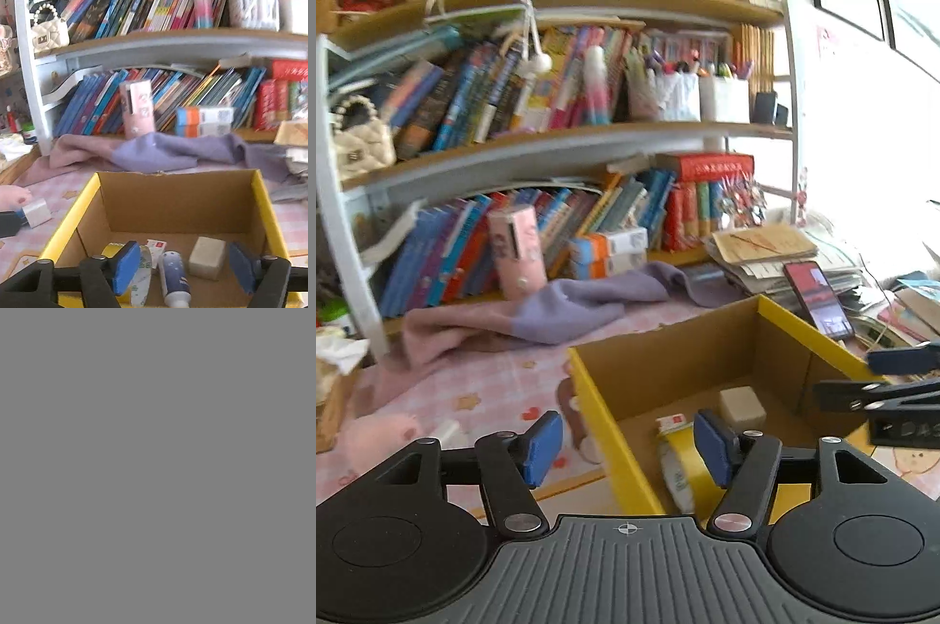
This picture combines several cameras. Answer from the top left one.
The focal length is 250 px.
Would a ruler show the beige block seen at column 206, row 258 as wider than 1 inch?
yes
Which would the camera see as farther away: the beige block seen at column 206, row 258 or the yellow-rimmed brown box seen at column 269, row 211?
beige block
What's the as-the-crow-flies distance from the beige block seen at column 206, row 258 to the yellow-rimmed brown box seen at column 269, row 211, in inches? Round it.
4
